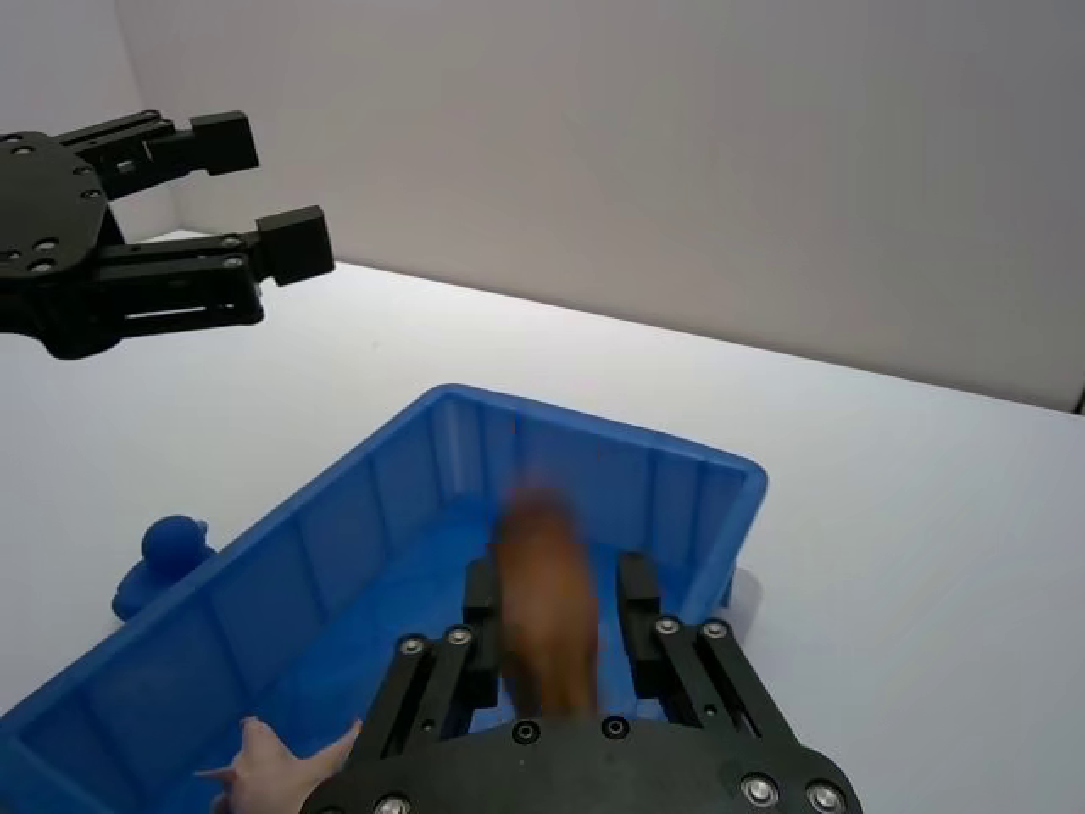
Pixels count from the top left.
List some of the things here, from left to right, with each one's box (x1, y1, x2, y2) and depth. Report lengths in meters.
blue plastic bin: [0, 387, 766, 814], 0.286 m
blue rubber duck: [112, 516, 215, 621], 0.313 m

